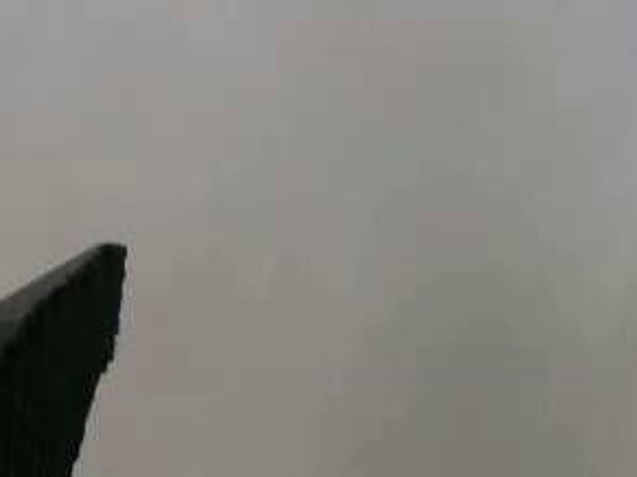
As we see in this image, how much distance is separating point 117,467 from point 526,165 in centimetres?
35.4

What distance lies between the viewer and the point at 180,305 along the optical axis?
0.526 meters

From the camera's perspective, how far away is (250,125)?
49.4cm

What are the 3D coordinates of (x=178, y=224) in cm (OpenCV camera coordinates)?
(-10.0, -0.7, 51.6)

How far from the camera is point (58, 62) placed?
51.2 cm

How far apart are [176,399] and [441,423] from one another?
7.83 inches

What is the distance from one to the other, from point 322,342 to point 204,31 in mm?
182

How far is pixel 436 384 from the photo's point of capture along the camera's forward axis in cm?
49.9

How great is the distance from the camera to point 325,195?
49.3 cm

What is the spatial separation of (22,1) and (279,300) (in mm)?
240

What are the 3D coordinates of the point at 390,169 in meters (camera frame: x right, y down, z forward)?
(0.050, -0.035, 0.482)

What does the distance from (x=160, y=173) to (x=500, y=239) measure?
240 mm

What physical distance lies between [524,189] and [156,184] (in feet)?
0.841

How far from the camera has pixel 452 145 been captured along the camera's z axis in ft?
1.548

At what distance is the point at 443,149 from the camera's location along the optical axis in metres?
0.473

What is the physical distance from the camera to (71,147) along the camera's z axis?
521mm

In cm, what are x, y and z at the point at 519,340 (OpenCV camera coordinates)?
(14.0, 5.3, 48.4)

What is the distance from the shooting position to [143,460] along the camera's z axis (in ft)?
1.816
